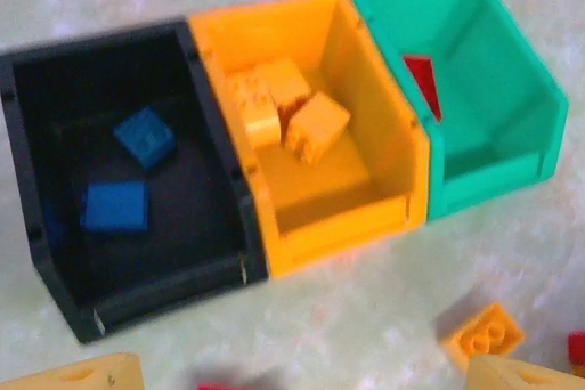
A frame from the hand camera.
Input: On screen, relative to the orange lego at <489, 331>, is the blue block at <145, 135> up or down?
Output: up
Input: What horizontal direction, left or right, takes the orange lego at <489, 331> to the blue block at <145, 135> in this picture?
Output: left
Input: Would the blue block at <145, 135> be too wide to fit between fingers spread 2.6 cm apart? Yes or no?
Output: yes
